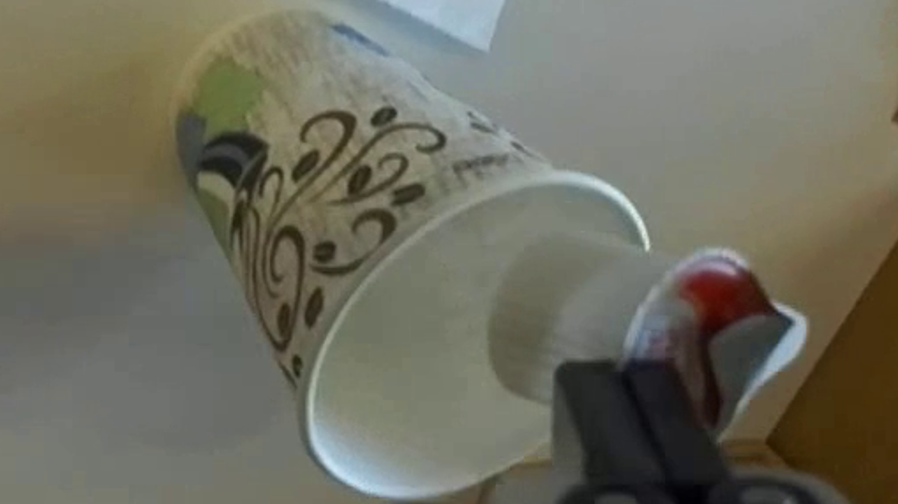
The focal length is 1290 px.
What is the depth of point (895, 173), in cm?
54.9
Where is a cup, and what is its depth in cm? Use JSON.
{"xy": [378, 205], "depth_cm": 26.7}
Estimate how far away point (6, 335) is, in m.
0.366
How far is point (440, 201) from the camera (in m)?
0.260
